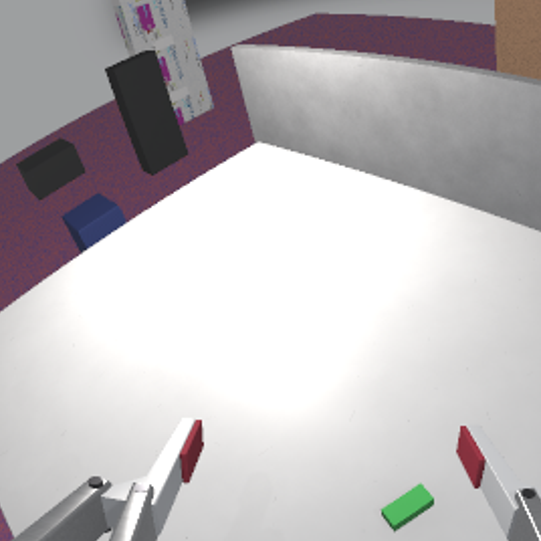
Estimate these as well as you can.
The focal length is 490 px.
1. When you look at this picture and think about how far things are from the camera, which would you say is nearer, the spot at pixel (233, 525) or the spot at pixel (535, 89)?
the spot at pixel (233, 525)
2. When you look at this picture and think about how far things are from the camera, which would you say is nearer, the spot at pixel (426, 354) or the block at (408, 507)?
the block at (408, 507)
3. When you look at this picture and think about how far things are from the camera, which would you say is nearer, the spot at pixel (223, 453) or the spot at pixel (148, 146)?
the spot at pixel (223, 453)
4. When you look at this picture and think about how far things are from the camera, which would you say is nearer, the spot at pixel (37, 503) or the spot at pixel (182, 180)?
the spot at pixel (37, 503)
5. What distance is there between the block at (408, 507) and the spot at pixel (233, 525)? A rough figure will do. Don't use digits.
six inches
